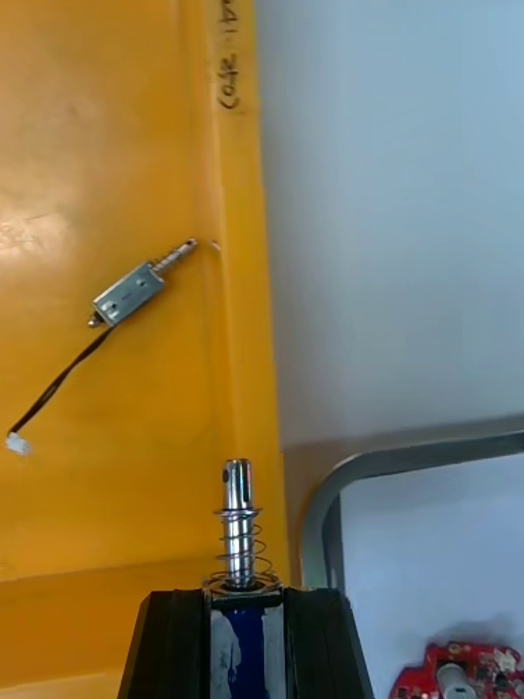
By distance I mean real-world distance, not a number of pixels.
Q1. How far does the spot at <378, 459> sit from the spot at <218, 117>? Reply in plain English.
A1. That's roughly 15.8 cm.

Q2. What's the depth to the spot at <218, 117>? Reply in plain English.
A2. Maybe 17.4 cm.

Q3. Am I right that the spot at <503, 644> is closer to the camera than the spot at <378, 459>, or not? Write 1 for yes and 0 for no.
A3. 0

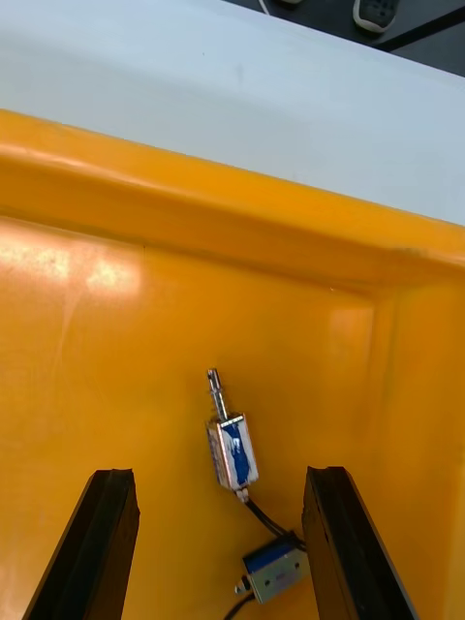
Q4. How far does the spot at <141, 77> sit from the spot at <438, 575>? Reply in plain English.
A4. That's roughly 24.8 cm.

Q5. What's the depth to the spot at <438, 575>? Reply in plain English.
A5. Maybe 13.1 cm.

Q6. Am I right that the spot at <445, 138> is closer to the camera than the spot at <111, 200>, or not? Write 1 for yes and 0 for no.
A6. 0

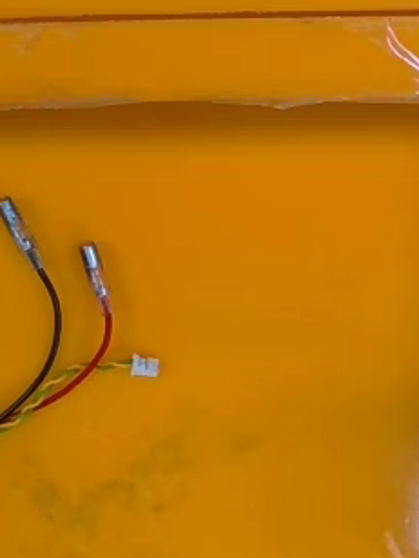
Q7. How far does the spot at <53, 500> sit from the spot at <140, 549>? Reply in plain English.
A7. That's roughly 3.5 cm.

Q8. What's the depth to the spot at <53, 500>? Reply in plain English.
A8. Maybe 23.7 cm.

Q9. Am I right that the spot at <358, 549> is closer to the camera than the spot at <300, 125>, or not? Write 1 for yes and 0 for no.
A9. 0

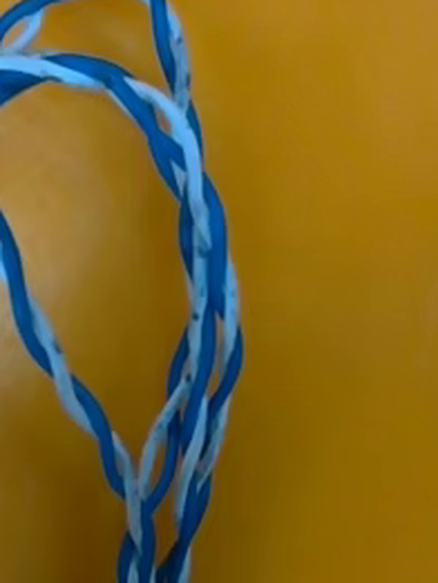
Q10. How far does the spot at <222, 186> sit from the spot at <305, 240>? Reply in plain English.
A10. That's roughly 0.9 cm.

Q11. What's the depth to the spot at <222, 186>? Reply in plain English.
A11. Maybe 7.8 cm.

